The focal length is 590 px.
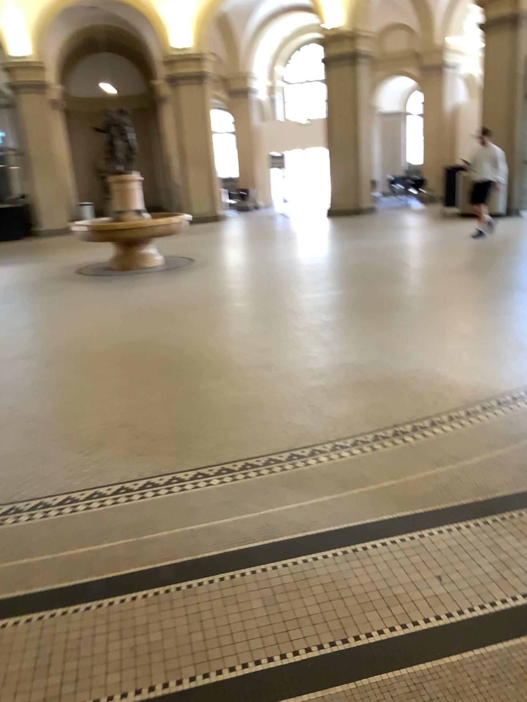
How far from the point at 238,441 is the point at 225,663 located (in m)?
1.55

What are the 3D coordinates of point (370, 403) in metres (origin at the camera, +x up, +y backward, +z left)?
(-0.34, -3.64, -0.66)

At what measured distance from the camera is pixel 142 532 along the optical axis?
8.18 ft

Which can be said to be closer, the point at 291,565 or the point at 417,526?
the point at 291,565

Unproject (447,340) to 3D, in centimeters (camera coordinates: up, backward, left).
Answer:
(7, -465, -145)

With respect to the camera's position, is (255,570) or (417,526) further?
(417,526)

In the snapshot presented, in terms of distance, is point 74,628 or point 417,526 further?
point 417,526

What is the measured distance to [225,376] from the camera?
4.30m

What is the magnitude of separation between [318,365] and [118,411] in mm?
1496

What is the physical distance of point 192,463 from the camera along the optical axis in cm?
306

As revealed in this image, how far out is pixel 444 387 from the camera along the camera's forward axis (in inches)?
149

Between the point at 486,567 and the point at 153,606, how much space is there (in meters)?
1.19

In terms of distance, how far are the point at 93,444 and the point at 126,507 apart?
0.78m

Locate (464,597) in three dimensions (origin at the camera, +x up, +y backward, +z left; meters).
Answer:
(-0.84, -1.97, -0.67)

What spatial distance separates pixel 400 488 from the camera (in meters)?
2.67

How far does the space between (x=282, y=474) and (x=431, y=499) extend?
28.0 inches

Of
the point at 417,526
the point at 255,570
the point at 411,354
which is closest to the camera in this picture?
the point at 255,570

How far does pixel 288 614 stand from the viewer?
197 cm

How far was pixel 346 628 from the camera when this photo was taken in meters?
1.88

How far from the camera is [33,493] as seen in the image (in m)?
2.87

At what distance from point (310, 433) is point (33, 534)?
4.93ft

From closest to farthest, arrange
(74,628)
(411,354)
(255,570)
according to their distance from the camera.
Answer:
1. (74,628)
2. (255,570)
3. (411,354)

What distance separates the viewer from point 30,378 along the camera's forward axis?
4.52 metres
